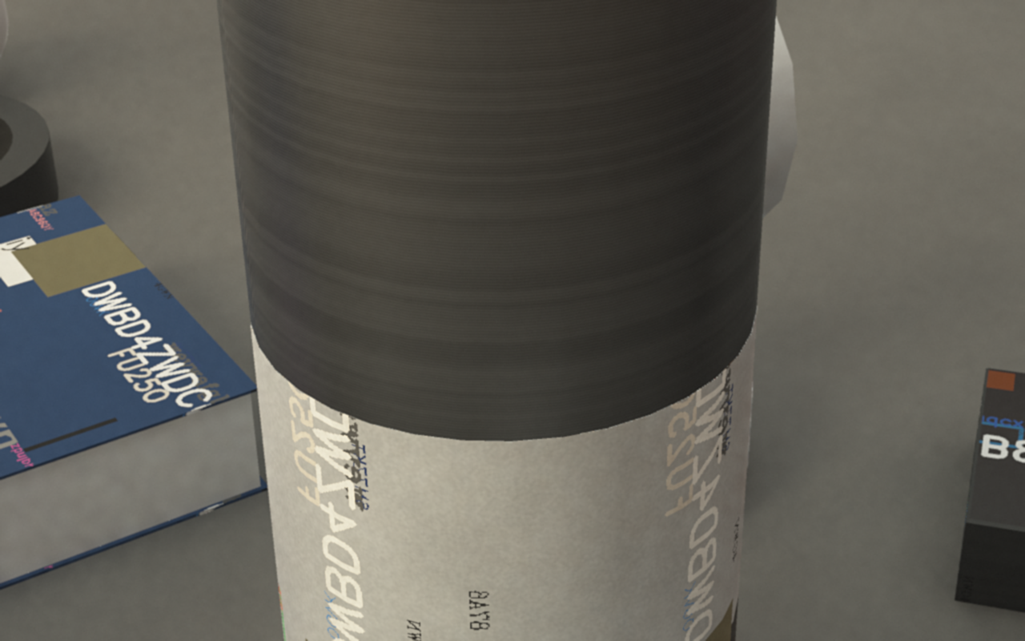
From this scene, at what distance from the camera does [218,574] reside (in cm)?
49.9

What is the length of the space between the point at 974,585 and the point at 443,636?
0.217 meters

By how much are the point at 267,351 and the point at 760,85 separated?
0.300 feet

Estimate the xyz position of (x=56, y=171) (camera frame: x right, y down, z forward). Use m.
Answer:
(-0.173, -0.056, 0.700)

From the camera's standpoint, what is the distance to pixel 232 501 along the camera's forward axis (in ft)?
1.724

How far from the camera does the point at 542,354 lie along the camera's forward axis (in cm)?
27.8

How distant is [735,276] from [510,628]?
0.227 feet

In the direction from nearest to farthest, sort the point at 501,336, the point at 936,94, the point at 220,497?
the point at 501,336
the point at 220,497
the point at 936,94

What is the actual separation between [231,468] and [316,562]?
0.689 ft

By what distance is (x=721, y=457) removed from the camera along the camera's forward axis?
31.2 cm

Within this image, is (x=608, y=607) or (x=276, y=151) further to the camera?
(x=608, y=607)

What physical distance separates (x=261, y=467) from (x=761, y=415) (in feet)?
0.493

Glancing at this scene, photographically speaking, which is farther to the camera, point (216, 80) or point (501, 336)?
point (216, 80)

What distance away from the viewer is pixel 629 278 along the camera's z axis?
0.276 meters

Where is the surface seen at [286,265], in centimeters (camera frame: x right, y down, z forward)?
(-3.5, -0.9, 28.7)

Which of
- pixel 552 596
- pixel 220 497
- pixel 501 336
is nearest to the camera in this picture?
pixel 501 336

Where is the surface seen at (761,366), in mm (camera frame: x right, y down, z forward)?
(78, 14, 581)

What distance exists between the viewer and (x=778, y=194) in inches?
18.99

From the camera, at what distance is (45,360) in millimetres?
525

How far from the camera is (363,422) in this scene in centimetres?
29.1

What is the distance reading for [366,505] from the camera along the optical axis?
30.0 cm

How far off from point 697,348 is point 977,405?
0.292 metres

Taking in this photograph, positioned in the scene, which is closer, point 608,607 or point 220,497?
point 608,607
